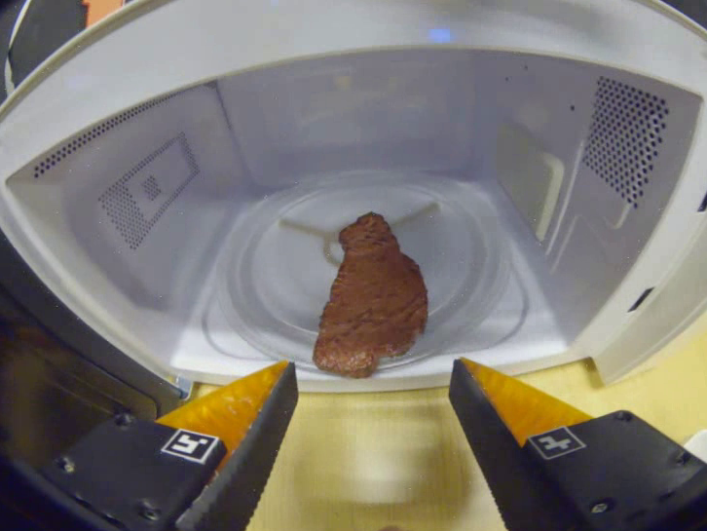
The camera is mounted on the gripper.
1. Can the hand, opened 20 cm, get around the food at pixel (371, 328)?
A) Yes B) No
A
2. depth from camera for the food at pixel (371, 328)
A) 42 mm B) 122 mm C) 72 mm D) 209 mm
D
